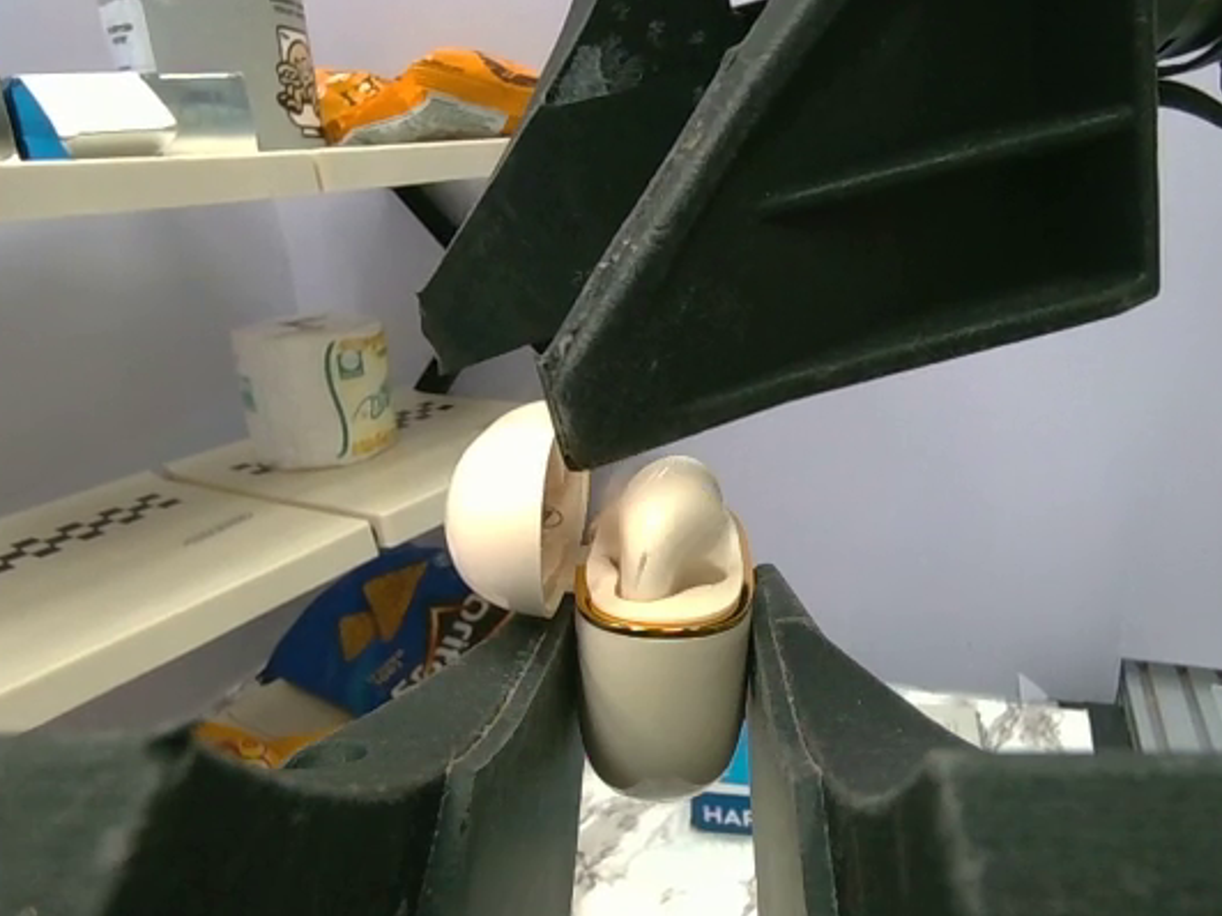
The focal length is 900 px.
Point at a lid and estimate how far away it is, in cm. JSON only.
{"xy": [514, 500], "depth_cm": 10.3}
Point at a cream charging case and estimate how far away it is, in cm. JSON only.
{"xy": [659, 682], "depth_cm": 9.6}
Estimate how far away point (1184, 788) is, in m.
0.03
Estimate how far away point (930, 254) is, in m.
0.12
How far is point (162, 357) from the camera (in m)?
0.70
